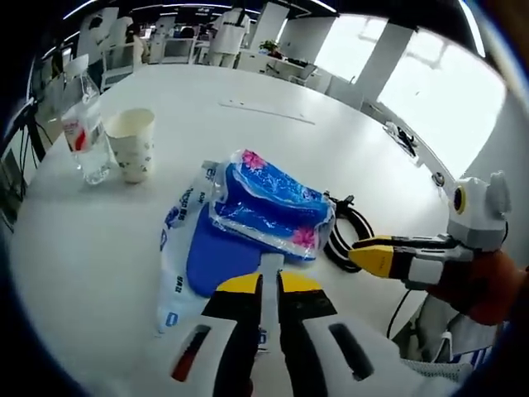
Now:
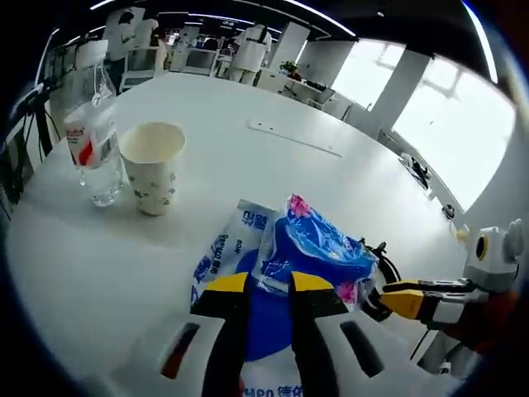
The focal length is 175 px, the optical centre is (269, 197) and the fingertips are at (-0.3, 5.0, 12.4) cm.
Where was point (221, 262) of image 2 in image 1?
[187, 210]
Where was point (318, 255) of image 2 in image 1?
[267, 197]
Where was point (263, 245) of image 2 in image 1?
[214, 189]
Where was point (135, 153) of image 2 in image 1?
[117, 130]
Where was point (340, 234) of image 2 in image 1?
[299, 185]
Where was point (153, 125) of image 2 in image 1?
[131, 110]
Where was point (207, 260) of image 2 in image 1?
[175, 210]
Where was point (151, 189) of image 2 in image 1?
[131, 158]
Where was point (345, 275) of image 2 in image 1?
[300, 218]
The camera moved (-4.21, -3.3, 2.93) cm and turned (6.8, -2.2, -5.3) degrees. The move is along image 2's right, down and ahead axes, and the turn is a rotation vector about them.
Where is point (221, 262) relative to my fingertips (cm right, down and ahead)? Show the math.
In image 1: (187, 210)
Lens distortion: too large to triangulate
Depth by eye ≈ 15.1 cm
Right of the camera ≈ -4.6 cm
Down from the camera ≈ 6.1 cm
Offset = (right, down, depth) − fingertips = (-4.6, 6.1, 15.1) − (-0.3, 5.0, 12.4) = (-4.3, 1.1, 2.7) cm
Between the fingers? no
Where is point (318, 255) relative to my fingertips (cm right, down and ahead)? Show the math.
In image 1: (267, 197)
Lens distortion: too large to triangulate
Depth by eye ≈ 15.6 cm
Right of the camera ≈ 4.6 cm
Down from the camera ≈ 5.5 cm
Offset = (right, down, depth) − fingertips = (4.6, 5.5, 15.6) − (-0.3, 5.0, 12.4) = (4.9, 0.5, 3.2) cm
Between the fingers? no
